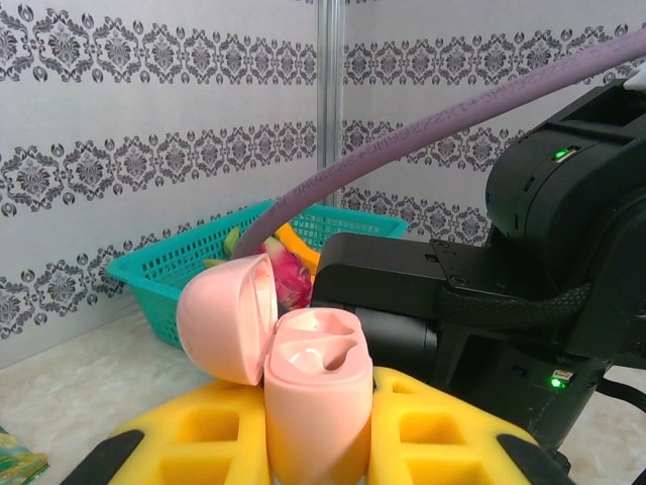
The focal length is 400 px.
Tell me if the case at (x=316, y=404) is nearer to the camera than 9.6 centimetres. Yes
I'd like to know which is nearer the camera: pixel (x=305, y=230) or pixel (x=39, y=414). Pixel (x=39, y=414)
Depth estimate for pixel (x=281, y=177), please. Approx. 74.4 centimetres
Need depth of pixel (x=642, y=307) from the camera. Approx. 11.9 centimetres
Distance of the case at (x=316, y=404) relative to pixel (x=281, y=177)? Approx. 69.9 centimetres
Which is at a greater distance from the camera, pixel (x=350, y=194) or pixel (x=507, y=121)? Pixel (x=350, y=194)
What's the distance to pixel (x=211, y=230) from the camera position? Approx. 58.8 centimetres
